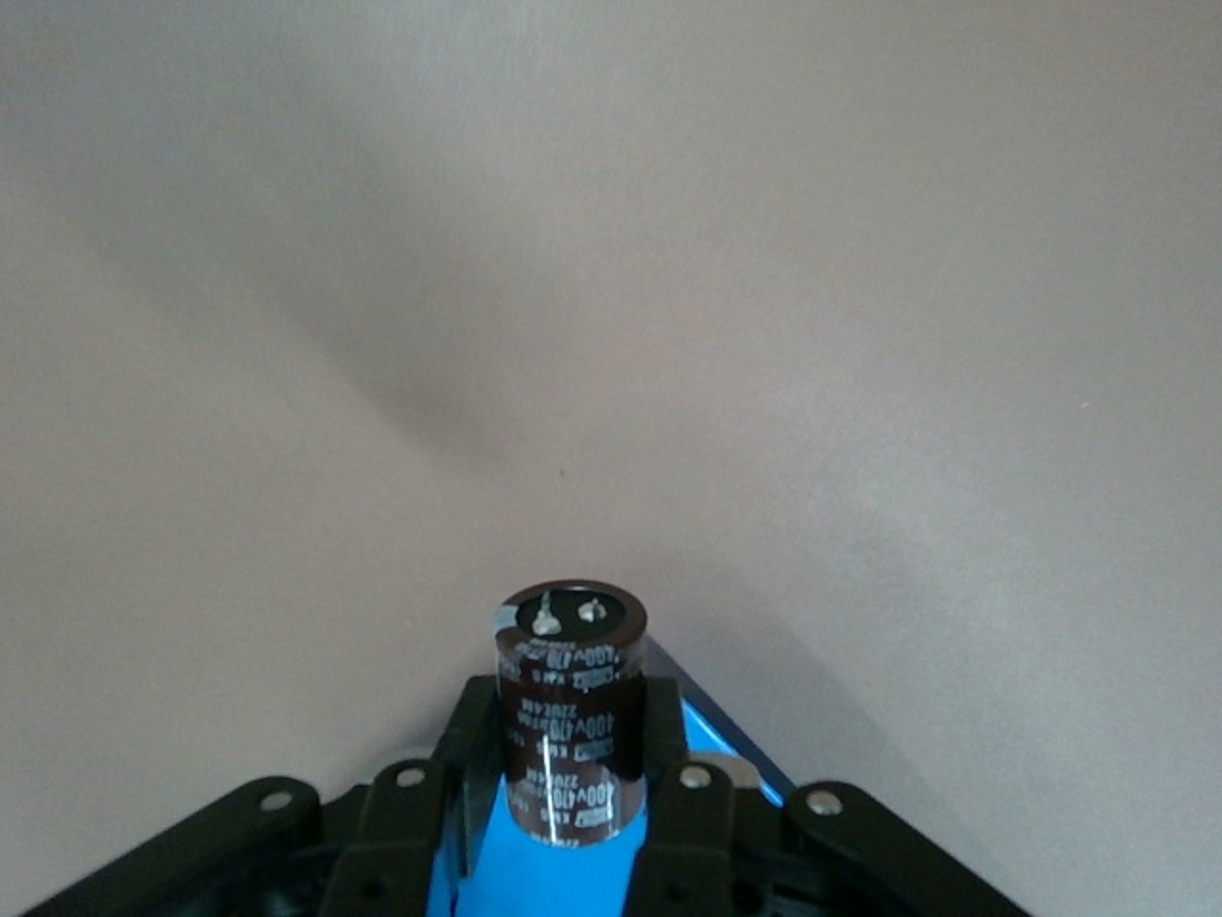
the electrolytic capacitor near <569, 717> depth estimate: 134 millimeters
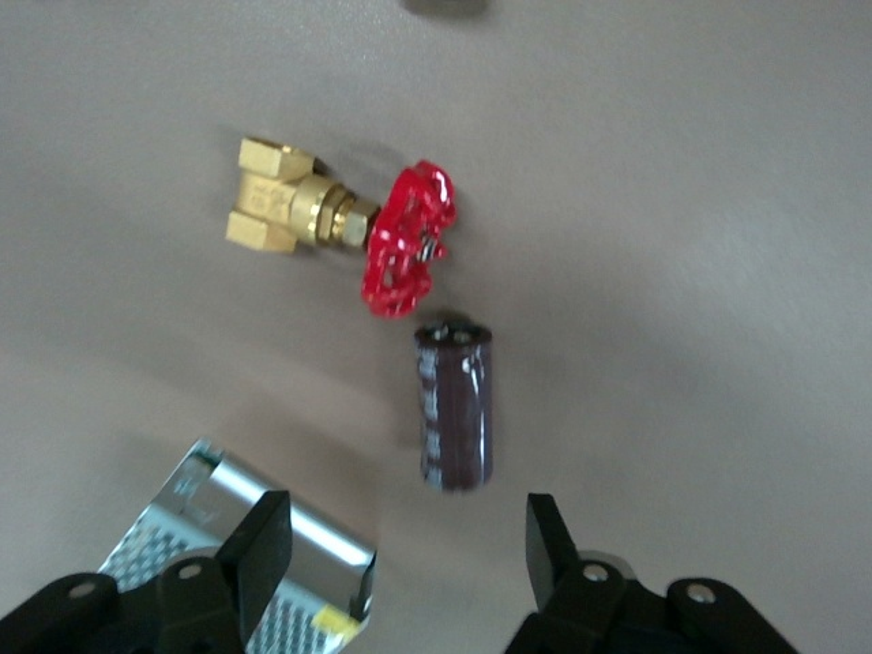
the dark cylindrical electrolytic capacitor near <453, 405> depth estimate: 193 millimeters
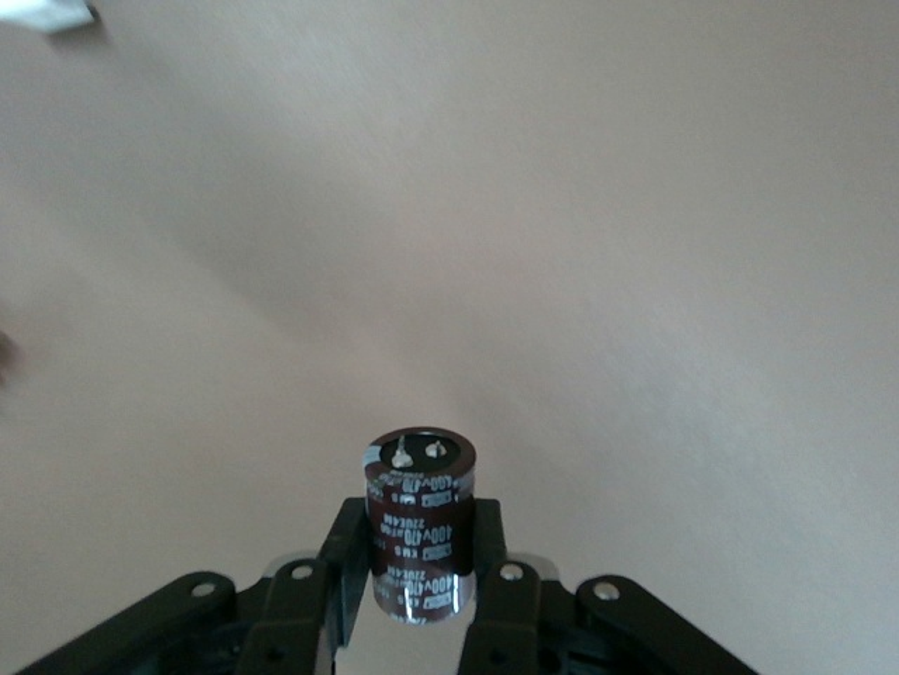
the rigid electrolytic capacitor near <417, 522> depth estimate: 134 millimeters
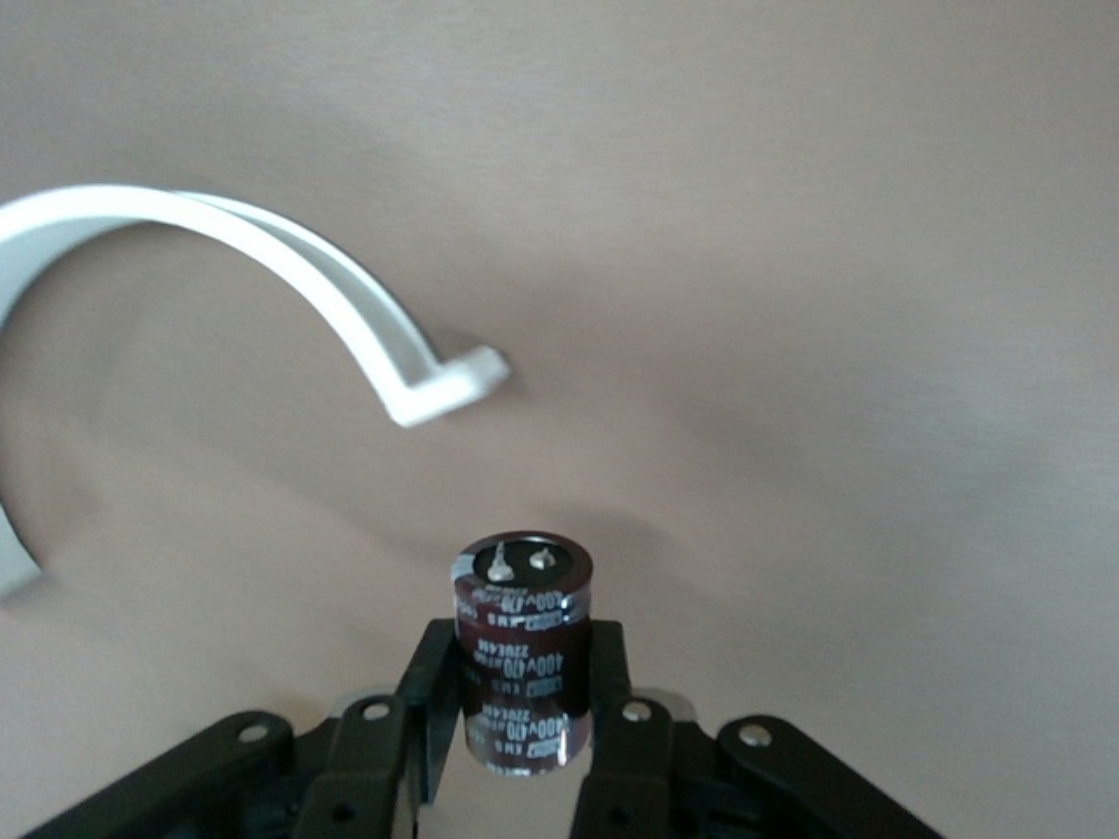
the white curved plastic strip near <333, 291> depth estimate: 167 millimeters
